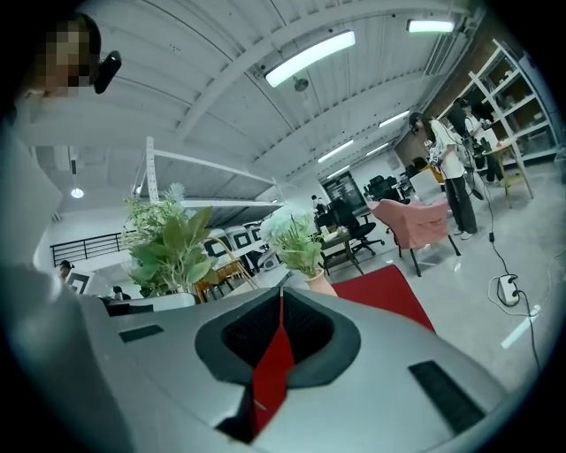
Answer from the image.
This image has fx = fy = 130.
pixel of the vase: (318, 282)
